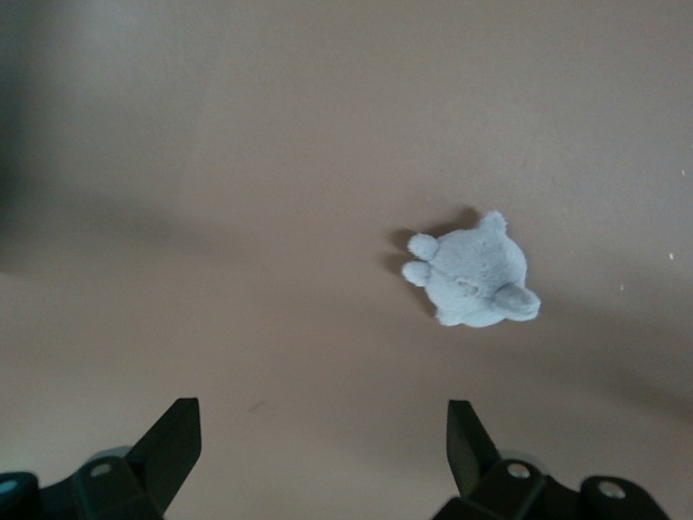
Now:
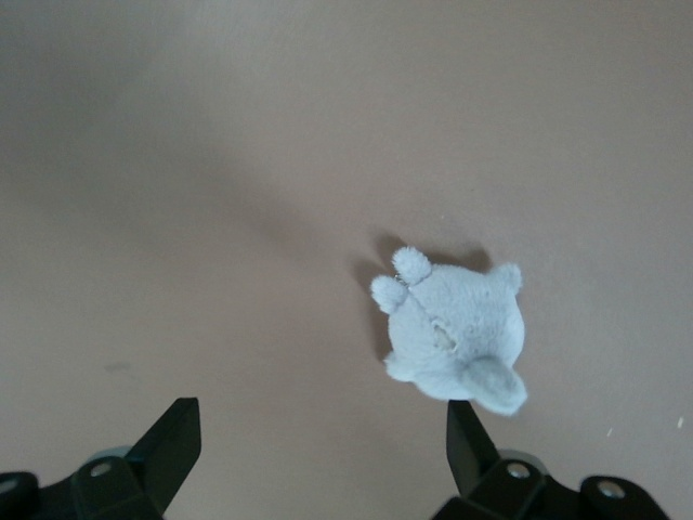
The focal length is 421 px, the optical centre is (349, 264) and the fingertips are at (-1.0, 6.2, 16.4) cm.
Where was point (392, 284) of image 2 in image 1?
[416, 266]
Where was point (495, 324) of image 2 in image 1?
[498, 262]
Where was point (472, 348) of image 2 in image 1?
[490, 285]
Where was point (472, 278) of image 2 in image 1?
[469, 237]
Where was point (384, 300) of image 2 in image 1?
[416, 279]
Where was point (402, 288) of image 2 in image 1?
[425, 265]
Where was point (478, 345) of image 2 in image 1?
[493, 282]
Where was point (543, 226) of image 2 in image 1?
[503, 170]
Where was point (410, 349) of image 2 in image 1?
[450, 304]
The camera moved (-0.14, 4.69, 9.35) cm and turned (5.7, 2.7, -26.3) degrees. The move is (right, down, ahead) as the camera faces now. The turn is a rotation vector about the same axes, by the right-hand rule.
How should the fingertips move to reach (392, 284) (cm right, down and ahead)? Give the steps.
In image 1: (416, 266)
Lens distortion: small
With the camera's turn undone = (416, 266) rotated by (-5.7, -2.7, 26.3) degrees = (380, 332)
Parallax in y = 332 - 284 = 48 px
Pixels from centre = 332 - 264 = 68 px
Depth = (focal length × move down - pixels from centre × move ahead) / parallax = (421 × 4.69 - 68 × 9.35) / 48 = (1974.49 - 635.8) / 48 = 1338.69 / 48 = 27.9 cm
Right of the camera = (x - centre x) × depth / focal length = (392 - 349) × 27.9 / 421 = 2.8 cm
Down from the camera = (y - centre y) × depth / focal length = (284 - 264) × 27.9 / 421 = 1.3 cm
Offset = (right, down, depth) - fingertips = (2.8, 1.3, 27.9) - (-1.0, 6.2, 16.4) = (3.8, -4.9, 11.5) cm
Would the fingertips close on that exact spot? no
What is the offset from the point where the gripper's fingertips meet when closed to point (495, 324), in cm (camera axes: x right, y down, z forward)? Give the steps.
In image 1: (498, 262)
Lens distortion: small
With the camera's turn undone = (498, 262) rotated by (-5.7, -2.7, 26.3) degrees = (454, 364)
Parallax in x = 454 - 495 = -41 px
Pixels from centre = 454 - 349 = 105 px
Depth = (focal length × move right - pixels from centre × move ahead) / parallax = (421 × (-0.14) - 105 × 9.35) / (-41) = (-58.94 - 981.75) / (-41) = -1040.69 / (-41) = 25.4 cm
Right of the camera = (x - centre x) × depth / focal length = (495 - 349) × 25.4 / 421 = 8.8 cm
Down from the camera = (y - centre y) × depth / focal length = (324 - 264) × 25.4 / 421 = 3.6 cm
Offset = (right, down, depth) - fingertips = (8.8, 3.6, 25.4) - (-1.0, 6.2, 16.4) = (9.8, -2.6, 9.0) cm
Would the fingertips close on that exact spot? no
